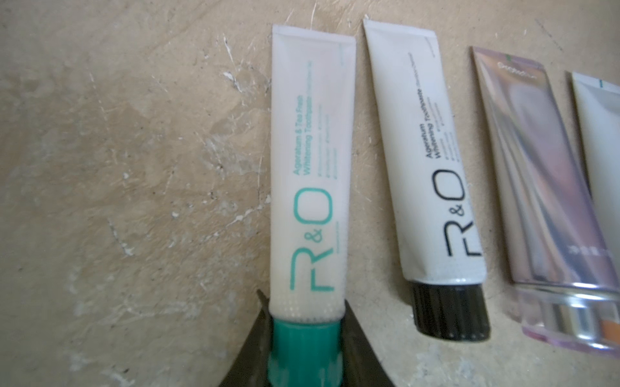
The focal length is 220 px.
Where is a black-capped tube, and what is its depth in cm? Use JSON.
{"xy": [433, 168], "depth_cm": 9.7}
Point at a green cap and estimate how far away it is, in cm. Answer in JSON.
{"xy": [304, 352], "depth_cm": 7.1}
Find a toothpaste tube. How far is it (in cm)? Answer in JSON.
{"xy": [312, 168], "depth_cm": 9.1}
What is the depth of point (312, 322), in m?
0.073
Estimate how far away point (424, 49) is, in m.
0.130
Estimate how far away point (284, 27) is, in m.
0.126
